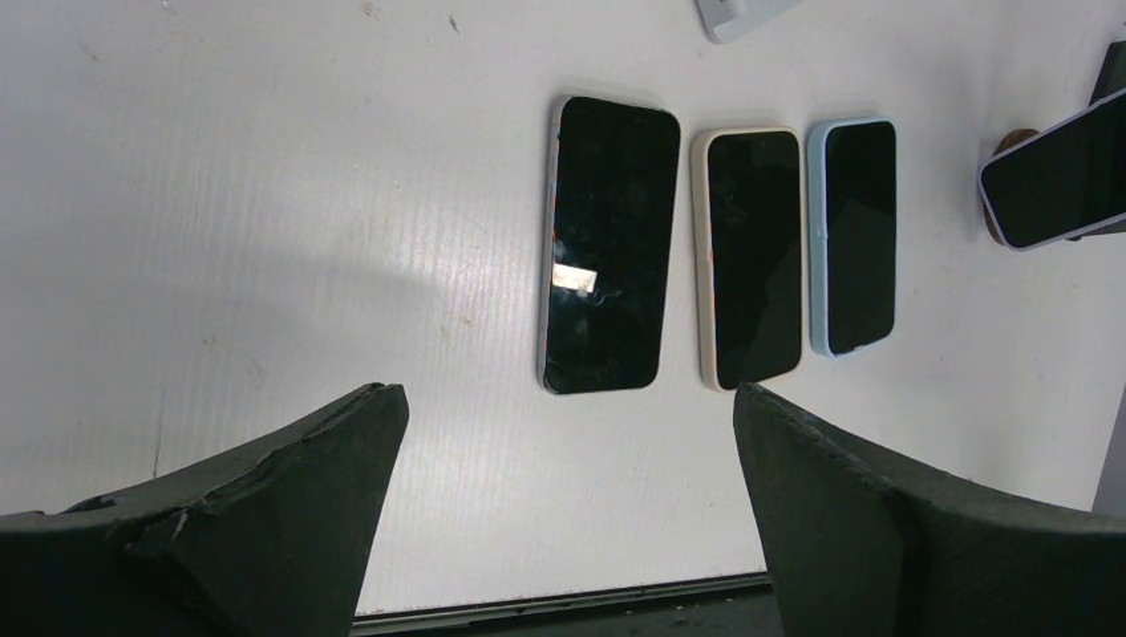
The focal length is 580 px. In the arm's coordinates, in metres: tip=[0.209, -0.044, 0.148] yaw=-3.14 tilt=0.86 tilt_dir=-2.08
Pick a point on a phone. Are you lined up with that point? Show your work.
Phone: at (615, 140)
Spot straight below the gripper: (430, 327)
Gap right in the image ~ 0.090 m
Gap up in the image ~ 0.088 m
Image right, in the arm's axes = (cos(yaw), sin(yaw)) = (cos(-3.14), sin(-3.14)) = (-1.000, -0.002)
Image up, in the arm's axes = (-sin(yaw), cos(yaw)) = (0.002, -1.000)
Move = gap right * image right + gap up * image up = 0.090 * (-1.000, -0.002) + 0.088 * (0.002, -1.000) = (-0.090, -0.088) m
New position = tip + move = (0.209, -0.044) + (-0.090, -0.088) = (0.119, -0.132) m
Distance to move = sqrt((-0.090)**2 + (-0.088)**2) = 0.126 m
Lined up (within 0.02 m)? 0.126 >= 0.02, so no
